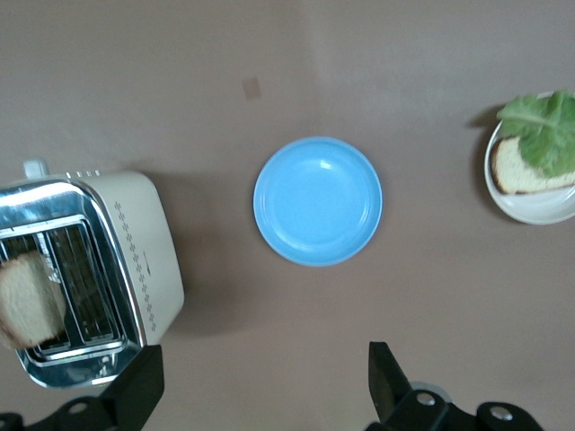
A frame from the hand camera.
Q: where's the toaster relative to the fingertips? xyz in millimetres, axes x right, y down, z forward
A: [-203, -56, 217]
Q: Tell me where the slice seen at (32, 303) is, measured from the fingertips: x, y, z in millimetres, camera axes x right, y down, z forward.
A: [-277, 31, 220]
